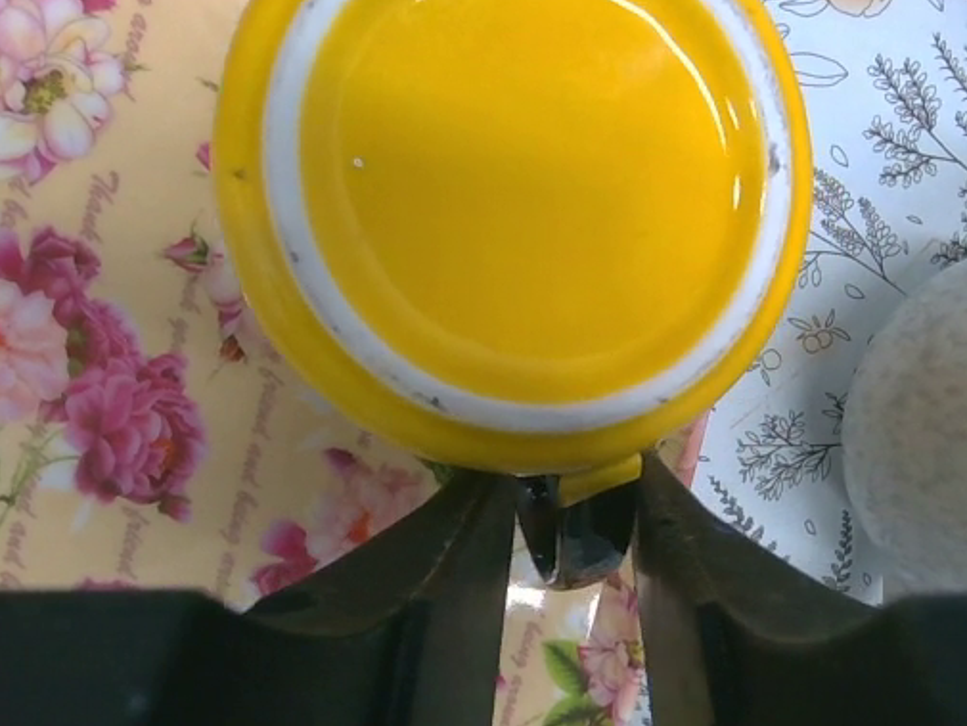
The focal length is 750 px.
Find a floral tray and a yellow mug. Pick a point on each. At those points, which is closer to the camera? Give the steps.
Floral tray: at (56, 387), depth ≈ 16.1 cm
Yellow mug: at (514, 159), depth ≈ 9.9 cm
Comparison: 9.9 < 16.1
Closer to the camera: yellow mug
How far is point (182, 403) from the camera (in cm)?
16.8
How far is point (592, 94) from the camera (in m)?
0.101
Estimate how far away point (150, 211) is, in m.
0.162
